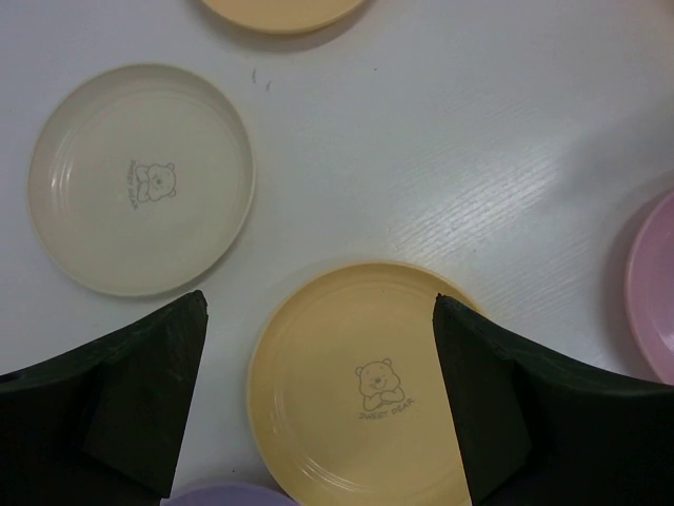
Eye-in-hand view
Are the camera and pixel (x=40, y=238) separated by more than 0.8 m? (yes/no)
no

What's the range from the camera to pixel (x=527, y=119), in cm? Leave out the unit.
34.4

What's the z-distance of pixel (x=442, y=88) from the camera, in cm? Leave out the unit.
35.2

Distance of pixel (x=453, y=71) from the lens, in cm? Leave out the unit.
35.3

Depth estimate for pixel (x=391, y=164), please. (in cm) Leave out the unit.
34.8

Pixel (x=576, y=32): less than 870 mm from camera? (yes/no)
yes

